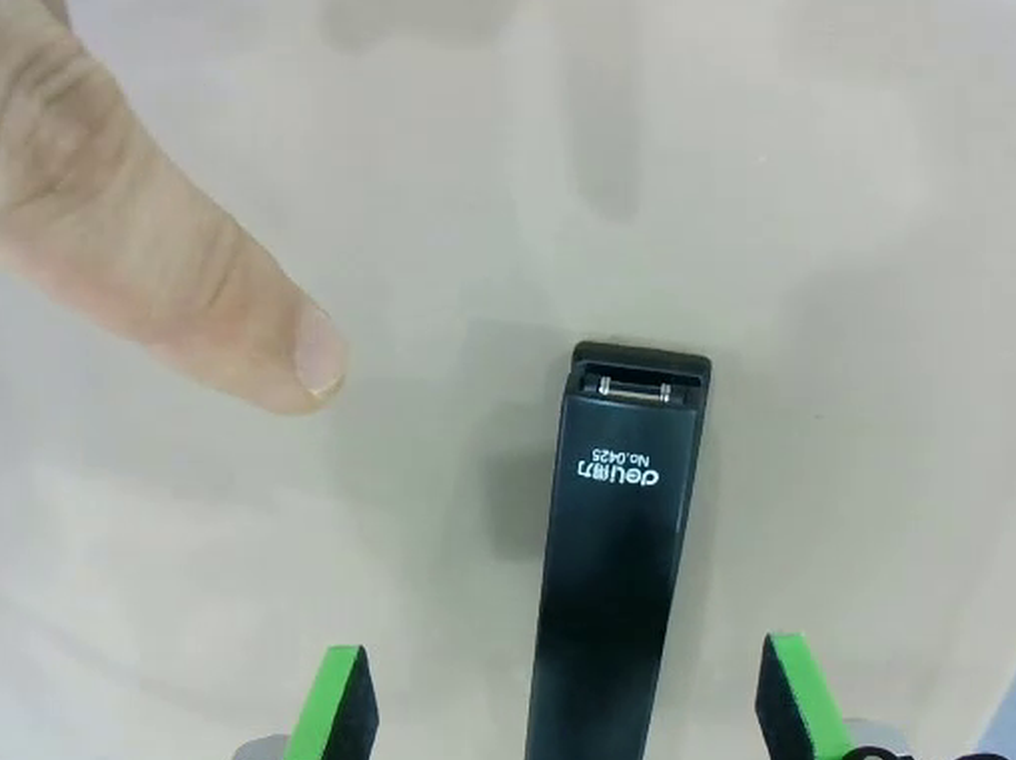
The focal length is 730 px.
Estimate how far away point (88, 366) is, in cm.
20.4
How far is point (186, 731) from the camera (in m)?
0.283
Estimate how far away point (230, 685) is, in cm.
25.8
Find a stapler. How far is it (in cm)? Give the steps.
Position in the image: (615, 597)
Opposite edges: (542, 586), (671, 603)
Size in the image = sqrt((671 - 542)^2 + (603 - 586)^2) = 130 px
Actual size ≈ 2.7 cm
Distance = focal length * actual size / size in the image = 730 * 2.7 / 130 = 15.2 cm
